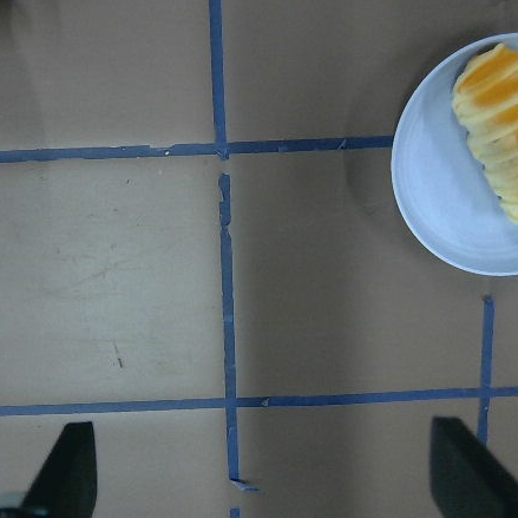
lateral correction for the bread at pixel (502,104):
Right.
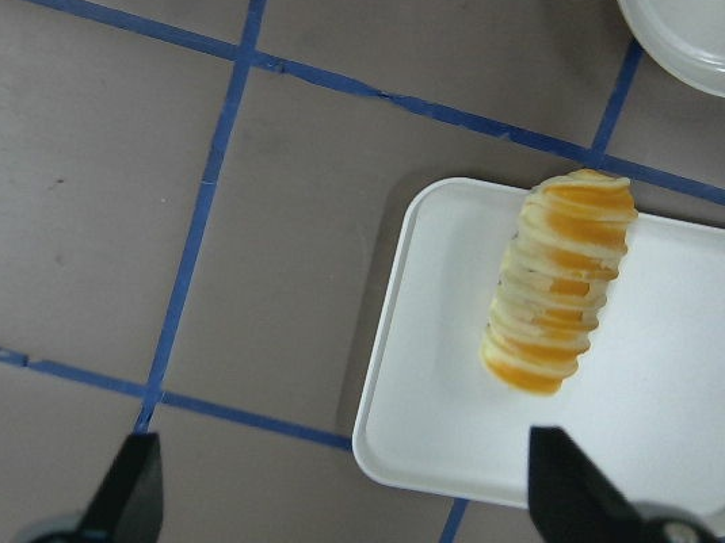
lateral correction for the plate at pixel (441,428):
Right.
